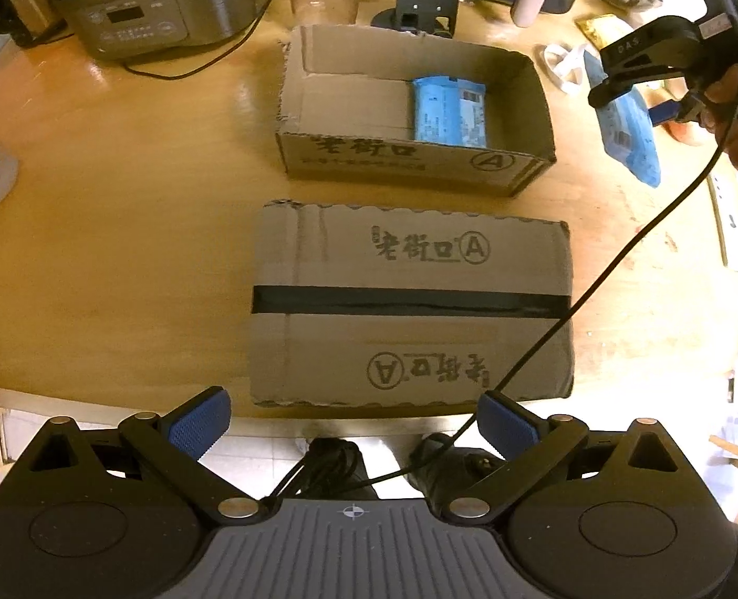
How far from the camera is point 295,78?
310mm

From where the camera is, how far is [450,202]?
350 mm

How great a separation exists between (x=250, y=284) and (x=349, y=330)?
0.12 metres

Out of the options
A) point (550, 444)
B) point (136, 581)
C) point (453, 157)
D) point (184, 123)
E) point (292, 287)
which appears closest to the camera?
point (136, 581)

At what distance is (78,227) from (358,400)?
12.70 inches

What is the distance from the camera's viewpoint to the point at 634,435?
0.252 ft

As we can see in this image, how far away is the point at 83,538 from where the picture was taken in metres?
0.04

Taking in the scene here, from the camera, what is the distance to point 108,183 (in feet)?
1.04

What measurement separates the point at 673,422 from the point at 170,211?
603mm

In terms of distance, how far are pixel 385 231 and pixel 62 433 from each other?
213mm

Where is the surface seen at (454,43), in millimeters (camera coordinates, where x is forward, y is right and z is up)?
(304, 82, 240)

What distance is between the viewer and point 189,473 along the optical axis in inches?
2.63

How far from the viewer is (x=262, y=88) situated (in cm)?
34.8

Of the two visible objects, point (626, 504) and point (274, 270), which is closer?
point (626, 504)

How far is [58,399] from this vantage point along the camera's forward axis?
28.3 centimetres

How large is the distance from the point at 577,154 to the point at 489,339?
0.28 metres

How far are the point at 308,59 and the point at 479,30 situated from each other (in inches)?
9.27

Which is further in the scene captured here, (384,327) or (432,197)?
(432,197)

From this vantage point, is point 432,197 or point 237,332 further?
point 432,197

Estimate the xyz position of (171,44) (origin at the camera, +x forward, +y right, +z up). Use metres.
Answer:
(0.295, -0.195, 0.258)

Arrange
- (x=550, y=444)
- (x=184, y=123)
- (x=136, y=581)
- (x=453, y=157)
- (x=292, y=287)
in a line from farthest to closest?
(x=184, y=123)
(x=453, y=157)
(x=292, y=287)
(x=550, y=444)
(x=136, y=581)

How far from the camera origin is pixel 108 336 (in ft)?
0.98

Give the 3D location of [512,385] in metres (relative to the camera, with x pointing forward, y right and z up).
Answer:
(0.246, 0.097, -0.057)
